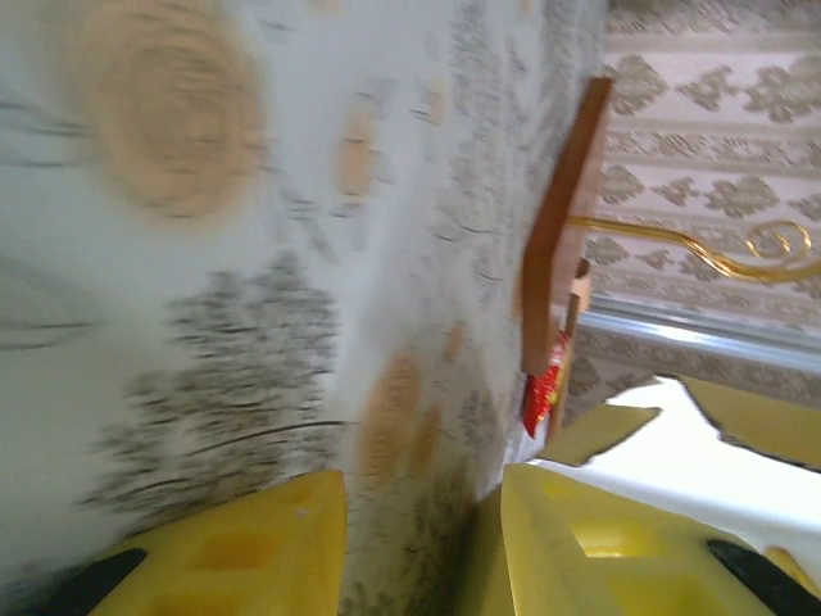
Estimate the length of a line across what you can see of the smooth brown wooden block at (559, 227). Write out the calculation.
Real span ≈ 23.2 cm
Endpoints: (522, 364), (601, 79)
Span in pixels = √((601 − 522)² + (364 − 79)²) = 296 px
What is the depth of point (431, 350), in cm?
17.0
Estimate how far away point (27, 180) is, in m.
0.048
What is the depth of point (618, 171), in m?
0.576
